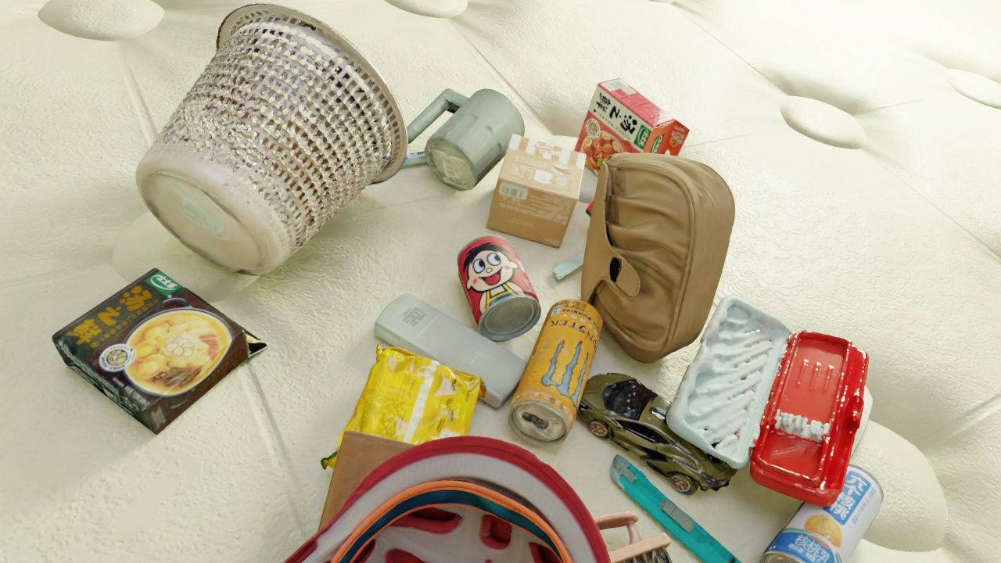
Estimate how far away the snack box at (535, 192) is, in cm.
84.7
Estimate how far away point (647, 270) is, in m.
0.657
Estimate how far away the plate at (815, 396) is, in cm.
74.0
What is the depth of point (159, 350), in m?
0.595
